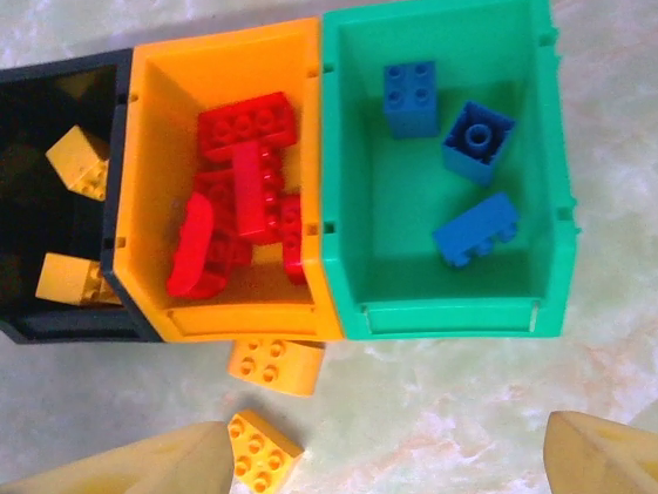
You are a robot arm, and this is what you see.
As the camera sees it, are both 'the gripper isn't right of the yellow lego @ 266,455' and 'the yellow lego @ 266,455 isn't left of the gripper' true?
no
From the camera's view, which of left or right makes the statement 'the blue brick @ 411,92 lies to the ___ of the yellow lego @ 266,455' untrue?
left
